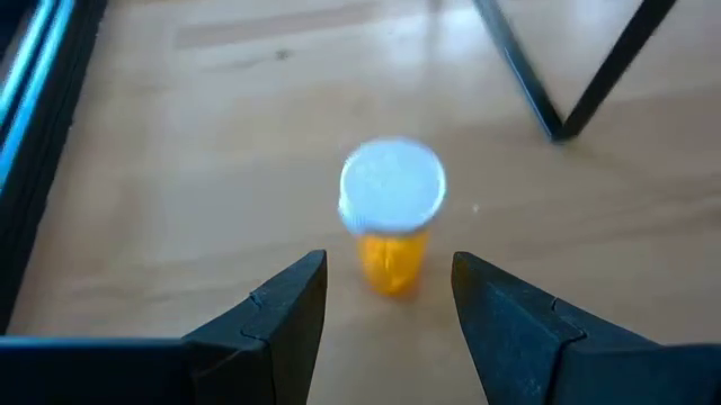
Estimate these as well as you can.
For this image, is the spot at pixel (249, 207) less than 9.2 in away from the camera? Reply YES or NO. YES
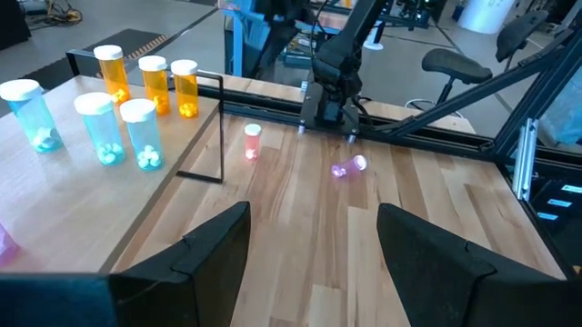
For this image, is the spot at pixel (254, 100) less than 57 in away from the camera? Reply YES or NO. YES
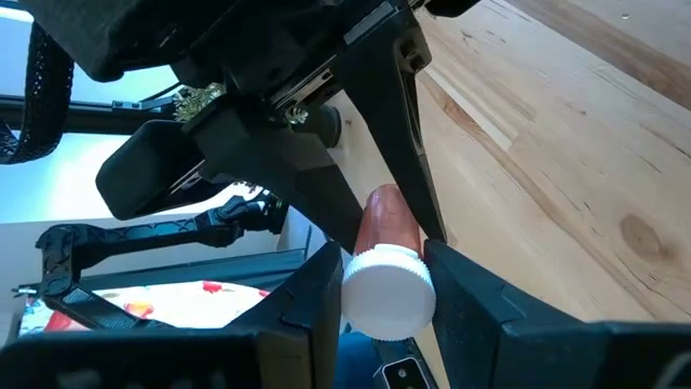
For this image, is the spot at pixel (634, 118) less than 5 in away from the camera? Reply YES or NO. NO
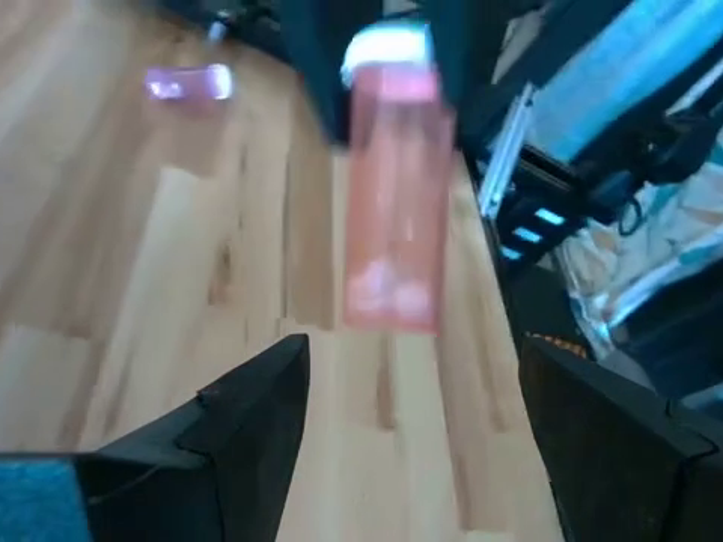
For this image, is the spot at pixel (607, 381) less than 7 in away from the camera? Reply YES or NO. YES
